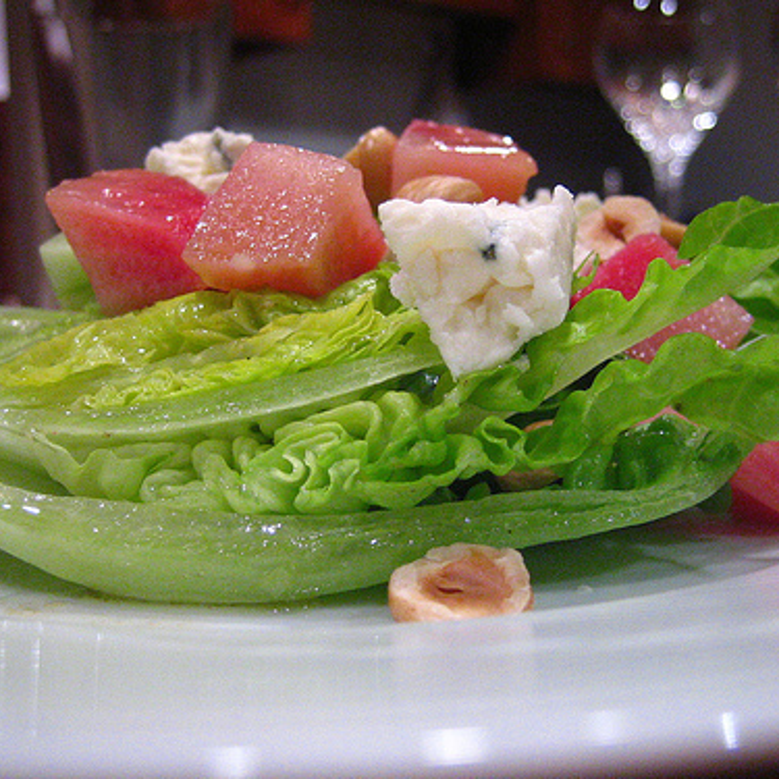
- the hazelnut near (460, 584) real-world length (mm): 13
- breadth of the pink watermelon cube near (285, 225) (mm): 21
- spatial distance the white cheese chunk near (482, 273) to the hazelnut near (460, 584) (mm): 31
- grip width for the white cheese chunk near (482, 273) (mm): 17
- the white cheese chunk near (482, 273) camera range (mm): 142
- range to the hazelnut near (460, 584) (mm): 139
